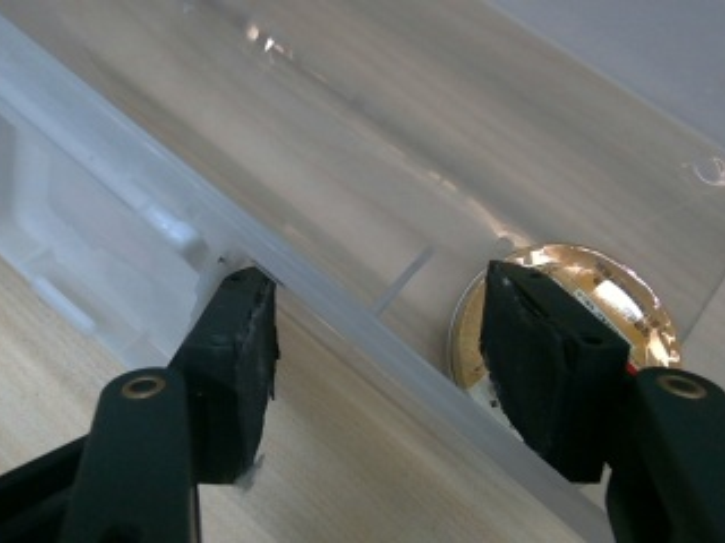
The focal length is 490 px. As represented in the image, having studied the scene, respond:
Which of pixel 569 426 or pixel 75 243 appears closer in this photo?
pixel 569 426

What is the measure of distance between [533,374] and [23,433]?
16.5 cm

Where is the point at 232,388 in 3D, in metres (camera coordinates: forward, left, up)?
(0.068, 0.018, -0.016)

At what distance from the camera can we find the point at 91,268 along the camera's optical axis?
0.563ft

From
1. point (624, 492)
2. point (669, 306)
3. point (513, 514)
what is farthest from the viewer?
point (669, 306)

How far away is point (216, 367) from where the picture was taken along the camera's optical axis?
0.223 ft

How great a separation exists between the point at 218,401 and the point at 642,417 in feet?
0.18

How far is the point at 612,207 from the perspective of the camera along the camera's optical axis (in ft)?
0.64

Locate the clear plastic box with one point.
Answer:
(368, 193)

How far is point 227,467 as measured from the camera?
0.07 metres

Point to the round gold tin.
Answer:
[567,265]

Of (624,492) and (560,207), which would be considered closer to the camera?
(624,492)

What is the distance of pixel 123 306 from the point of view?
17.0 centimetres

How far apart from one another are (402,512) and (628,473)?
110 mm

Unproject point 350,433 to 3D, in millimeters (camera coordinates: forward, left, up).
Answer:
(167, 4, -55)

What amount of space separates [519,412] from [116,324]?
14.1cm

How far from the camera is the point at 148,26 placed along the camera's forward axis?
0.20 metres

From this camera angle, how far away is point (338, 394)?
6.69 inches

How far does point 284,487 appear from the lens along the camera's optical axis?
16.1 centimetres
